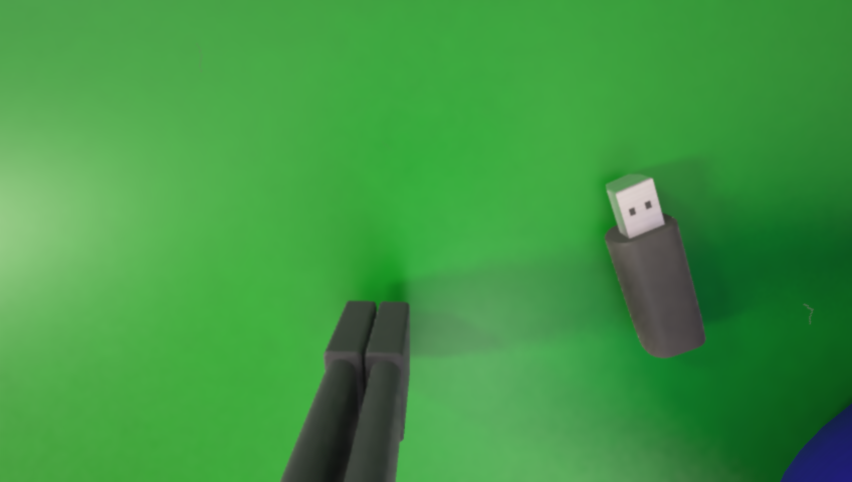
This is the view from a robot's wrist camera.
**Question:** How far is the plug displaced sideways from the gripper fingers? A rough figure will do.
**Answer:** 6 cm right

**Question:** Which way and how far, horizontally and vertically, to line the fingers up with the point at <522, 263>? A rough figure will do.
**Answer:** 4 cm right; 2 cm up

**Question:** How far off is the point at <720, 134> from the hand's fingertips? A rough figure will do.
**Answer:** 10 cm

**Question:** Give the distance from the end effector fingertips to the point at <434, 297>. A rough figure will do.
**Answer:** 2 cm

